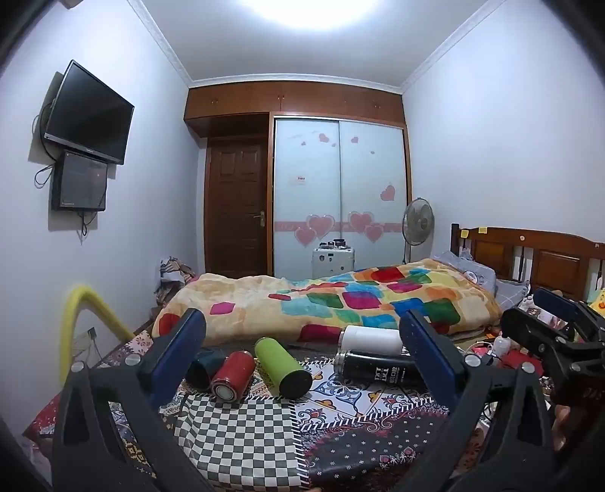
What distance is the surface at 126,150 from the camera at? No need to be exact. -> 123 cm
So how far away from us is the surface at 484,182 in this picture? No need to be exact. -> 125 cm
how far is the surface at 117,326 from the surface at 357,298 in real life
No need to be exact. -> 148 cm
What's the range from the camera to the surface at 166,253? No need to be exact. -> 201 cm
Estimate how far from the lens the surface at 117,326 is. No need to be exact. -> 108 cm
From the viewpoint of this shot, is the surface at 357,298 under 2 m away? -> Yes
